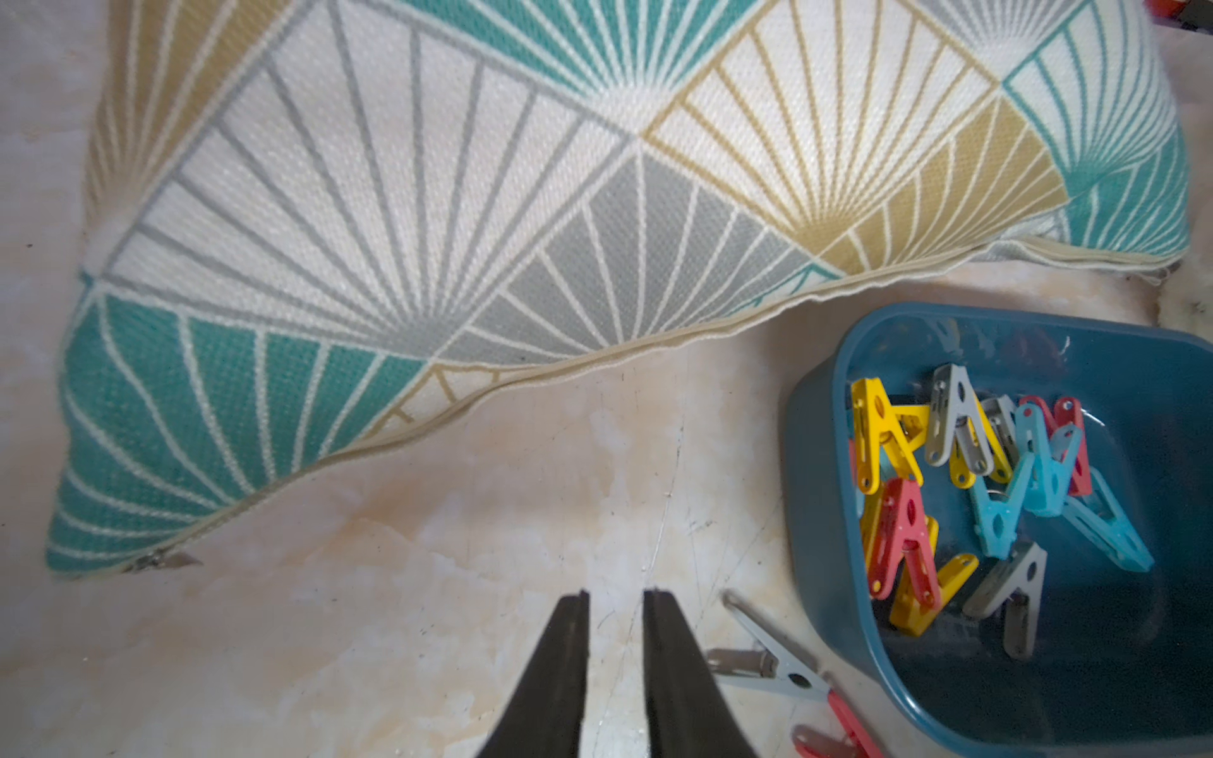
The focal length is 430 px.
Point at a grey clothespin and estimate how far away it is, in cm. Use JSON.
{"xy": [954, 398], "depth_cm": 23.1}
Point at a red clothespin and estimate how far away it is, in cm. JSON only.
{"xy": [903, 538], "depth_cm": 20.6}
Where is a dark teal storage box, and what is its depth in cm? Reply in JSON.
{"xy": [1114, 688], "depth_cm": 20.2}
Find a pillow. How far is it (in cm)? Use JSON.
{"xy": [414, 203], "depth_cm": 9.8}
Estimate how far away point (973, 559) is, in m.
0.224
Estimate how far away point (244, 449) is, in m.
0.108
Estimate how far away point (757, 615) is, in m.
0.210
